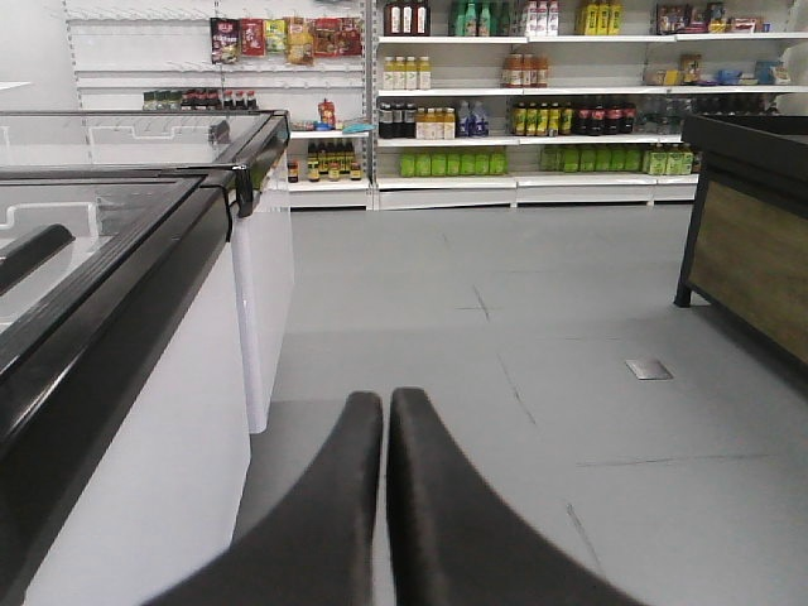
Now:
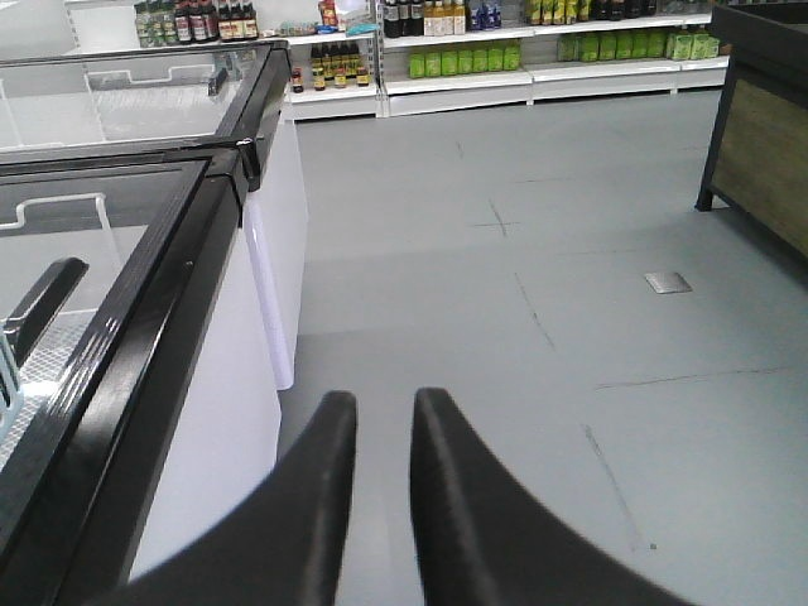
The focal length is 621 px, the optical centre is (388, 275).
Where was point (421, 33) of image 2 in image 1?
[413, 136]
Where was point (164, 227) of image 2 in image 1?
[154, 216]
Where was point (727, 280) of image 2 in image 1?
[707, 371]
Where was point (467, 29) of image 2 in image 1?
[456, 135]
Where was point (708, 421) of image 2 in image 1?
[693, 502]
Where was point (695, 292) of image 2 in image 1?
[675, 379]
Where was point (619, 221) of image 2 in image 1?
[599, 312]
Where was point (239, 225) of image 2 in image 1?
[227, 238]
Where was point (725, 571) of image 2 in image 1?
out of view
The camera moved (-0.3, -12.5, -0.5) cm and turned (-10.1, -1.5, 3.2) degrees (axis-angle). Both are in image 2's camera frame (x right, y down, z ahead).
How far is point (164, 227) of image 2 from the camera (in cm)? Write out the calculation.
Match in image 1: (154, 216)
Lens distortion: small
Corrected for the turn = (154, 216) rotated by (10.1, 1.5, -3.2) degrees = (159, 117)
Parallax in y = 117 - 227 = -110 px
Pixels from centre = 117 - 275 = -158 px
Depth = (focal length * move down - pixels from centre * move ahead) / parallax = (621 * (-12.5) - (-158) * (-0.5)) / (-110) = (-7762.5 - 79) / (-110) = -7841.5 / (-110) = 71.3 cm
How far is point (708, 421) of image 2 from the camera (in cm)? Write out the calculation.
Match in image 1: (693, 502)
Lens distortion: small
Corrected for the turn = (693, 502) rotated by (10.1, 1.5, -3.2) degrees = (708, 370)
Parallax in y = 370 - 421 = -51 px
Pixels from centre = 370 - 275 = 95 px
Depth = (focal length * move down - pixels from centre * move ahead) / parallax = (621 * (-12.5) - 95 * (-0.5)) / (-51) = (-7762.5 - (-47.5)) / (-51) = -7715 / (-51) = 151.3 cm
